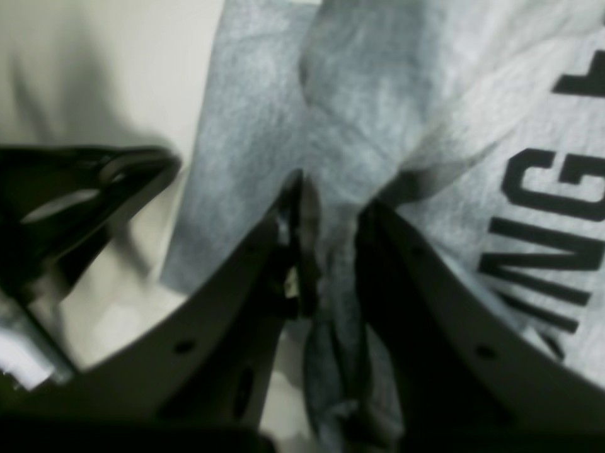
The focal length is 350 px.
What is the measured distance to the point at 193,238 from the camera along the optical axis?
215 mm

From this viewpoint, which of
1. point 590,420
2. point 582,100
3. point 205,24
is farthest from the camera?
point 205,24

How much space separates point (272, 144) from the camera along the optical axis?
186mm

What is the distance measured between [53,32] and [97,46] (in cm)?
4.5

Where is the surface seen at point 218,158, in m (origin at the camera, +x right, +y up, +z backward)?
(-0.047, 0.038, -0.200)

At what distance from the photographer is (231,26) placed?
0.193m

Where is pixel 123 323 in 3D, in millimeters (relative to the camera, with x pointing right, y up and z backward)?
(-121, -66, -247)

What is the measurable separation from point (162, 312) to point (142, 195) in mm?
80

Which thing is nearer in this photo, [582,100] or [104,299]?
[582,100]

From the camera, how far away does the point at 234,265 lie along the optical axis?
82 mm

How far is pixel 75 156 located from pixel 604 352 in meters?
0.258

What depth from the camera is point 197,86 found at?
21.3 cm

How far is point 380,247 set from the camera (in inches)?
3.44

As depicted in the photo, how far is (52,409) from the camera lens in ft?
0.155

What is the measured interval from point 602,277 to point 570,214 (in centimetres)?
3.1

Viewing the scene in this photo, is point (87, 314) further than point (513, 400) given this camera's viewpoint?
Yes

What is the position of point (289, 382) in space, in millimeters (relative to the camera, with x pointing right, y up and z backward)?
(-7, -88, -196)

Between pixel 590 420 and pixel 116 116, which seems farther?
pixel 116 116

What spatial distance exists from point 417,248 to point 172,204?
0.180 meters

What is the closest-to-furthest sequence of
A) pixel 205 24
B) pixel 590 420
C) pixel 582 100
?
pixel 590 420, pixel 582 100, pixel 205 24

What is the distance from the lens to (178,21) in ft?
0.708

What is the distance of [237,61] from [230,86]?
1.4cm

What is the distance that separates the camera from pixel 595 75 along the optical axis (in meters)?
0.118
